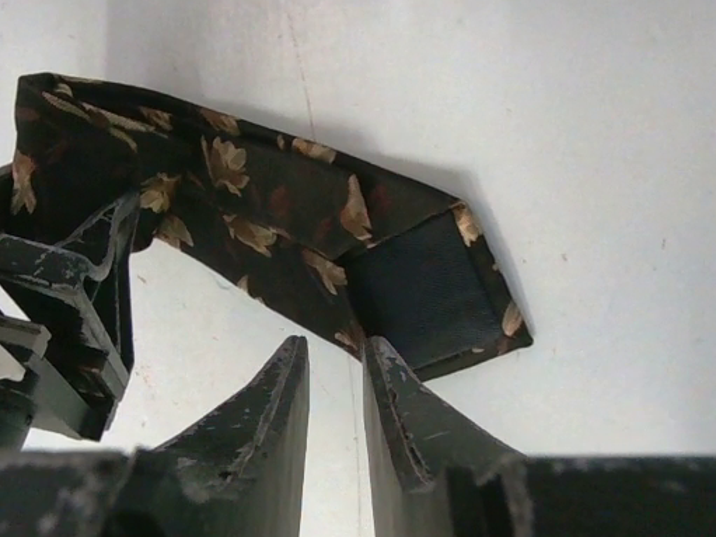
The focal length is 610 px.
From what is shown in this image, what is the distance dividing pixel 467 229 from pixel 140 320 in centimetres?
18.9

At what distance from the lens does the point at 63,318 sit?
16.2cm

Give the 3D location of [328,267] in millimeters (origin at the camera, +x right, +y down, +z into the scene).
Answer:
(-12, 0, 242)

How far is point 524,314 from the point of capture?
0.221 metres

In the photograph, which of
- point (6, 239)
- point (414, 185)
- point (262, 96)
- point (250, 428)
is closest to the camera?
point (250, 428)

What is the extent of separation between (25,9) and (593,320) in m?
0.318

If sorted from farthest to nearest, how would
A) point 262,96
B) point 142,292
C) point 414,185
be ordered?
point 142,292 → point 262,96 → point 414,185

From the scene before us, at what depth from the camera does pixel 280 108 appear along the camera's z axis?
25.2cm

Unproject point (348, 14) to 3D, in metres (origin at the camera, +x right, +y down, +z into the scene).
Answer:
(-0.004, -0.097, 0.231)

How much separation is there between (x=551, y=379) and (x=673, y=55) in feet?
0.372

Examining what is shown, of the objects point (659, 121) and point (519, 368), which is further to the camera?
point (519, 368)

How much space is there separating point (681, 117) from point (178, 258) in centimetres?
22.1

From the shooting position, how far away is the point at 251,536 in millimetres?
54

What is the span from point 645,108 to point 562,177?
0.032 metres

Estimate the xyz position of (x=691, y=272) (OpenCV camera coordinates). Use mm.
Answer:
(106, 1, 194)

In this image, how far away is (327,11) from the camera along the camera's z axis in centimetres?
23.5

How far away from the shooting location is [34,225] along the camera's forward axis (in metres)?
0.223

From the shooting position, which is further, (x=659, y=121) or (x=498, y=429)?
(x=498, y=429)

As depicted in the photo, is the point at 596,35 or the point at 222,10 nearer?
the point at 596,35

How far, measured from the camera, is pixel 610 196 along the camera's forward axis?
0.201 meters

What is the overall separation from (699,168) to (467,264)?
0.256ft

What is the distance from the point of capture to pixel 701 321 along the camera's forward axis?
0.195 metres

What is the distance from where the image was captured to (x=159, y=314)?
1.015ft
